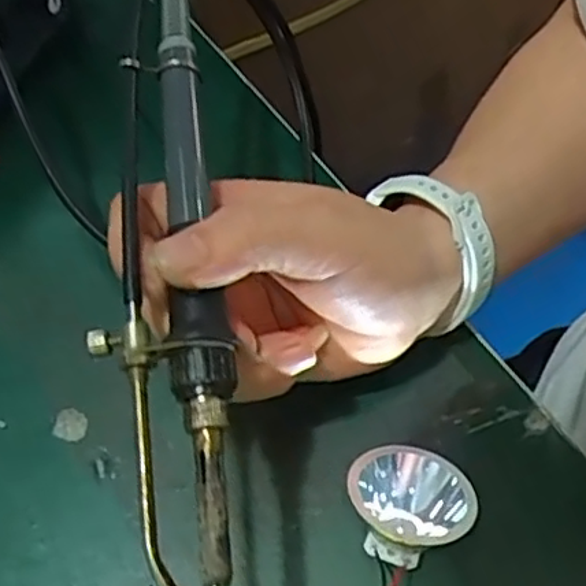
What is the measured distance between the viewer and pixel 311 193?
0.261 metres

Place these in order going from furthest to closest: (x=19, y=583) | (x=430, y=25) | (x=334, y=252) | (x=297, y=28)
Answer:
1. (x=430, y=25)
2. (x=297, y=28)
3. (x=19, y=583)
4. (x=334, y=252)

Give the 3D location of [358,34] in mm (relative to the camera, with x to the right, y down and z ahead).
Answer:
(63, -248, 769)

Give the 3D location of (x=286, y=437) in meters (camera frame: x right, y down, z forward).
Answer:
(-0.002, 0.057, 0.308)

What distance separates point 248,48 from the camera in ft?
2.242

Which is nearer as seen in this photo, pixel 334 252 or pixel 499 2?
pixel 334 252

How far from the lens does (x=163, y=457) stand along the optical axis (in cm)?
31.4

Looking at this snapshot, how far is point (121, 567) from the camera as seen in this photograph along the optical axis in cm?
29.0

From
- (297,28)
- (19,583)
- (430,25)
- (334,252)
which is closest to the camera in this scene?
(334,252)

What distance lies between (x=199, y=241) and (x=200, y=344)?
0.030 m

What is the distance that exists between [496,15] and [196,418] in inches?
33.17

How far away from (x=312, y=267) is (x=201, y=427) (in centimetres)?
5.9

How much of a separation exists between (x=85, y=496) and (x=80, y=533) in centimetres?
1.4

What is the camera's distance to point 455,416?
12.17 inches

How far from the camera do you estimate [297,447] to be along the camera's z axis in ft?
1.009

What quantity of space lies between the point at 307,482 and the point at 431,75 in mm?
702

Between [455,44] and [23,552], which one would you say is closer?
[23,552]

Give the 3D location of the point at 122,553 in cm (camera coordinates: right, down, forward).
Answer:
(-6.4, 9.8, 29.2)

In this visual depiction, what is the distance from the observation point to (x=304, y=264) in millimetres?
239

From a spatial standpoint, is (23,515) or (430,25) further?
(430,25)

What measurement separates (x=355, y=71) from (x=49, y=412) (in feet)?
1.928

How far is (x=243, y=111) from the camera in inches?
15.54

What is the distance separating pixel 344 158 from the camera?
0.924 m
